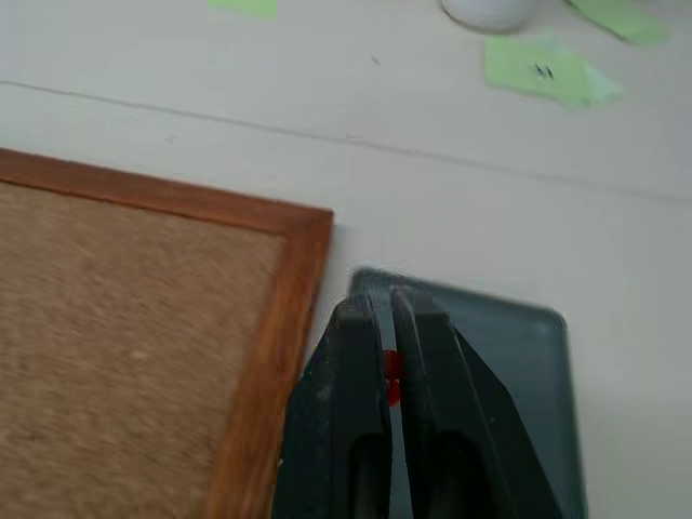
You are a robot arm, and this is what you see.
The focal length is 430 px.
Q: Which is further into the scene, the point at (x=30, y=265) or the point at (x=162, y=200)? Reply in plain English.
A: That would be the point at (x=162, y=200).
Q: Depth-wise, how much farther is the point at (x=489, y=63) than the point at (x=160, y=387) in inches? Reply in plain English.
A: Depth difference is 7.2 inches.
Q: What's the z-distance of the dark grey tray at (x=535, y=357) from the camera in inches? Reply in plain English.
A: Roughly 7.3 inches.
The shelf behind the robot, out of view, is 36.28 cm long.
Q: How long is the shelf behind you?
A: The shelf behind me is 36.28 cm long.
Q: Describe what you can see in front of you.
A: A wood-framed cork board lies on the left of a white surface, with a dark grey tray to its right. My black gripper fingers are over the tray, with a small red object visible between them. Pale green paper notes and part of a rounded white object are near the top.
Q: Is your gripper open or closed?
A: My gripper is nearly closed, with only a narrow gap between its fingers.
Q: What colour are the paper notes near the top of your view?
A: The paper notes are pale green.
